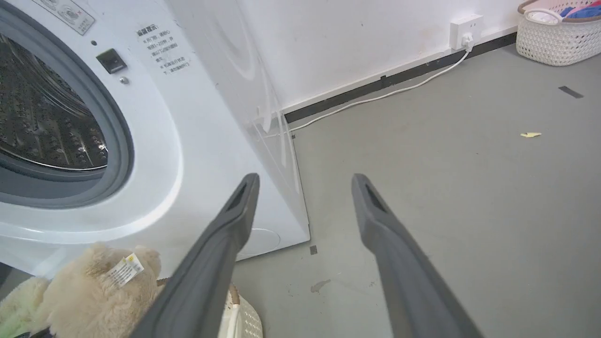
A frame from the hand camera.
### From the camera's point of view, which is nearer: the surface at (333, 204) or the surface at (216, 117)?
the surface at (216, 117)

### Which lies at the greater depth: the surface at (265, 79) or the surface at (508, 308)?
the surface at (265, 79)

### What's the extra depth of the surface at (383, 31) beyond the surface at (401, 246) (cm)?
67.1 cm

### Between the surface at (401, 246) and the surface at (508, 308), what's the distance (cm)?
47.3 cm

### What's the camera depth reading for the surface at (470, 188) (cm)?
52.0 cm

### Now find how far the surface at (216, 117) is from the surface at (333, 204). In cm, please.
41.4 cm

